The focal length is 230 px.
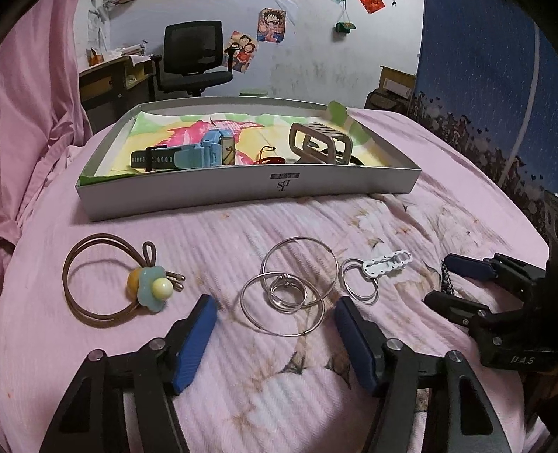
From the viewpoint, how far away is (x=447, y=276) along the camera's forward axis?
0.493ft

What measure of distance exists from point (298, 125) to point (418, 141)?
15.43 inches

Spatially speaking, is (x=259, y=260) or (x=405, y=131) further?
(x=405, y=131)

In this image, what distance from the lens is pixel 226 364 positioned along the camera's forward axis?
78 mm

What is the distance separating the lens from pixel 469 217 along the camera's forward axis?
22.2 cm

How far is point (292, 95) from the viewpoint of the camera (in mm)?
2020

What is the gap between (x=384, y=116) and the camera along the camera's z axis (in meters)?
0.567

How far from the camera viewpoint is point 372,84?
2163 millimetres

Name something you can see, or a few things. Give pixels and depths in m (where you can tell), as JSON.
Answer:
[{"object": "office chair", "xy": [194, 55], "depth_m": 1.275}, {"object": "flower hair tie", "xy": [150, 285]}, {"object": "blue watch", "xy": [191, 157], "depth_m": 0.156}, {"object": "key ring", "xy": [387, 264]}, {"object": "blue cloth", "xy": [501, 77]}, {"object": "grey box tray", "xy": [243, 184], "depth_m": 0.164}]

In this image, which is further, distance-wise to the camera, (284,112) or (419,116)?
(419,116)

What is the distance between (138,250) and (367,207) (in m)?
0.188

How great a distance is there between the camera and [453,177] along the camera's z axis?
31.9 cm

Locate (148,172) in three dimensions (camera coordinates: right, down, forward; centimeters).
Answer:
(-8.7, -3.8, 13.2)

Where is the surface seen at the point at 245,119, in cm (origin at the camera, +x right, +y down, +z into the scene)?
(-5.1, -16.9, 32.7)

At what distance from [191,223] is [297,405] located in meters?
0.126

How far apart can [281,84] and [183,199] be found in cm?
222.2

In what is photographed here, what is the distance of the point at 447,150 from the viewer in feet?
1.444

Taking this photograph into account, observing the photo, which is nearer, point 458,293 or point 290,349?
point 290,349
